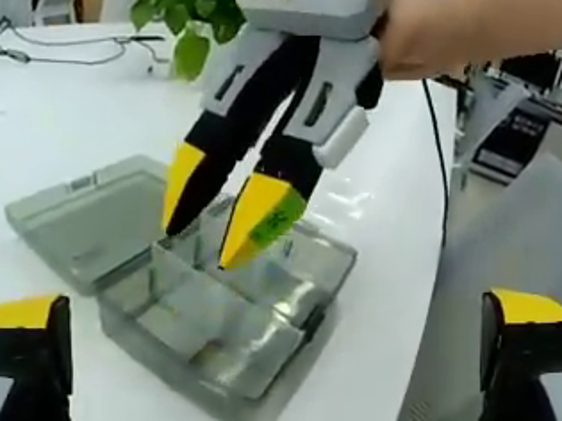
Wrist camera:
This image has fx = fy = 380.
The spot at (345,181) closer than the spot at (120,282)?
[A] No [B] Yes
A
The spot at (446,338) closer than the spot at (140,138)?
[A] Yes [B] No
A
The spot at (429,145) closer than the spot at (41,206)?
[A] Yes [B] No
B
Compute the depth of the spot at (41,272) in camera coordinates.
[A] 56 mm [B] 244 mm [C] 92 mm [D] 150 mm
B
How far from the spot at (429,145) is the spot at (345,181)?
[A] 542 mm [B] 334 mm [C] 127 mm [D] 206 mm
B
What's the distance between the spot at (140,138) and the spot at (446,338)?
[A] 669 mm [B] 424 mm
B
